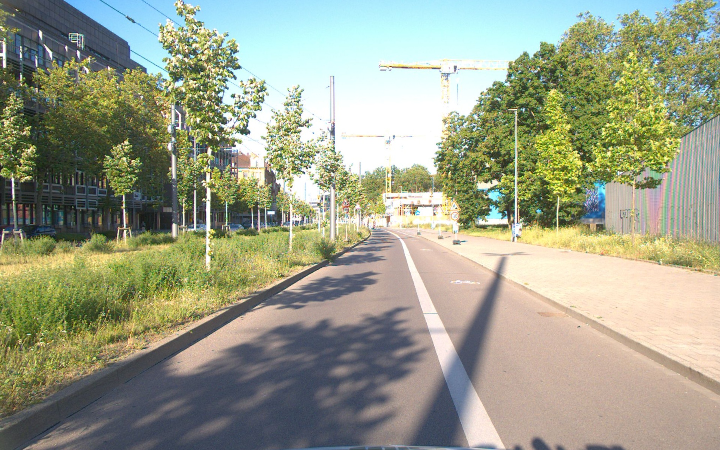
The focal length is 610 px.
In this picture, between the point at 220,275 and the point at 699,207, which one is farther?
the point at 699,207

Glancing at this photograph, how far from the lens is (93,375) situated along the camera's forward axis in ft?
17.6

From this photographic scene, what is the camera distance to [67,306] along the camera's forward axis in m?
7.40

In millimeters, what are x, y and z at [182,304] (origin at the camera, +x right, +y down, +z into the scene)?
(-2931, 1262, 9678)

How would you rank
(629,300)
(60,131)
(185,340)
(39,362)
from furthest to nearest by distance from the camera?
(60,131), (629,300), (185,340), (39,362)

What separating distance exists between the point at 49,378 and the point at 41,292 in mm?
2682

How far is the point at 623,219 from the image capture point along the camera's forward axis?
4570cm

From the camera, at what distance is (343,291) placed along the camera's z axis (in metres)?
13.3

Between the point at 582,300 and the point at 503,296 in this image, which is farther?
the point at 503,296

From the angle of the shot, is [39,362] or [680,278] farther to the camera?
[680,278]

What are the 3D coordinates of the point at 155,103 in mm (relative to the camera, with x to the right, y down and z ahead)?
(-23691, -12666, 68185)

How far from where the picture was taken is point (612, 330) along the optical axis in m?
8.80

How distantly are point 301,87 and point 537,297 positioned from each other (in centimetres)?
1342

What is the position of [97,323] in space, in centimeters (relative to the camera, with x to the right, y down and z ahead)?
(-324, 118, 731)

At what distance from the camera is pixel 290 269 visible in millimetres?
16295

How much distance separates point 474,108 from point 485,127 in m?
2.57

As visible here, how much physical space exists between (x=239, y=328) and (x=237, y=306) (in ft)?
3.79

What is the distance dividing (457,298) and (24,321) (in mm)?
8187

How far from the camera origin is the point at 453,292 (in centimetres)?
1346

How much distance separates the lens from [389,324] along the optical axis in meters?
9.26

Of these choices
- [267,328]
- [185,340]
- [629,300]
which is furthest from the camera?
[629,300]

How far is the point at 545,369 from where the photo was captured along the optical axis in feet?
21.5

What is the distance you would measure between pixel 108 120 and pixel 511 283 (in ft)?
151
